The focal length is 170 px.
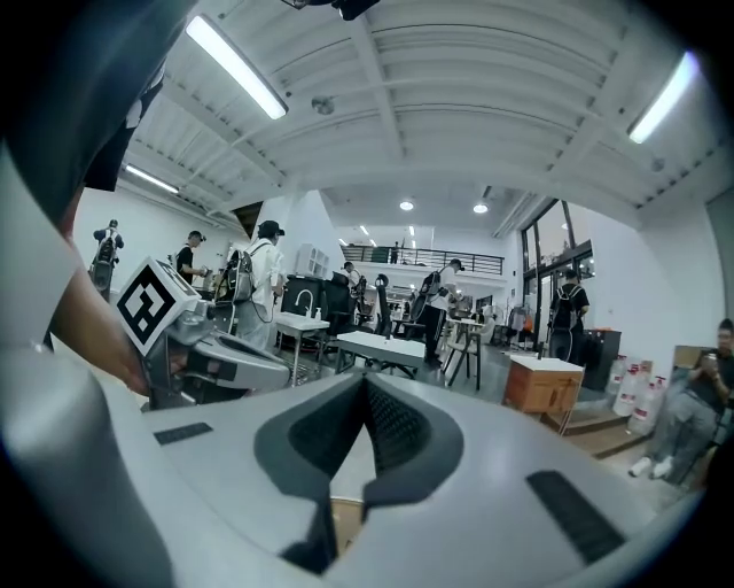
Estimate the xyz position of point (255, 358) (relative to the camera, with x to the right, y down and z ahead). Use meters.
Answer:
(-0.124, 0.075, 0.163)

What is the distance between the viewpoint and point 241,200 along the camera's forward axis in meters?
2.740

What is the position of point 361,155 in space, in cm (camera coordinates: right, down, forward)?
(-8.1, -170.9, 186.3)

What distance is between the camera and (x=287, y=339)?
217.3 cm

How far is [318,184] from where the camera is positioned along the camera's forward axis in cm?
220.6

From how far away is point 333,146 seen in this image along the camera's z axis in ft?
5.734

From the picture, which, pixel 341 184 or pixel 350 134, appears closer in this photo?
pixel 350 134

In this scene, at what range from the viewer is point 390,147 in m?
1.525

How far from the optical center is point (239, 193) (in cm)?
275.4

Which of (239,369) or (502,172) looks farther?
(502,172)

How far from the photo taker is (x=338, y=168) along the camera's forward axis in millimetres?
1999

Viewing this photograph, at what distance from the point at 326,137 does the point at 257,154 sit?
1.076m

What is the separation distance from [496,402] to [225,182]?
5.251 m

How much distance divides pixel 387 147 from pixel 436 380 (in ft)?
9.082

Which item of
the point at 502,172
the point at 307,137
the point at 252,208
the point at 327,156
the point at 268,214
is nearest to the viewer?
the point at 502,172

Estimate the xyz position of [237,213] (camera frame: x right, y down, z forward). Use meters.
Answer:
(-3.094, -1.848, 3.338)

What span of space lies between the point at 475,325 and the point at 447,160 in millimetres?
2070

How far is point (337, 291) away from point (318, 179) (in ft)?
5.171

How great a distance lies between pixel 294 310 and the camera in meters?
2.104

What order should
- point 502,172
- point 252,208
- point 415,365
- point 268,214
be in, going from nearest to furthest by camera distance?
point 415,365 → point 502,172 → point 268,214 → point 252,208

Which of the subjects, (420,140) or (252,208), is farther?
(252,208)

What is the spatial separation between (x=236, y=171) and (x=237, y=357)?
362.8cm

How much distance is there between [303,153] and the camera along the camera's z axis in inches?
73.93
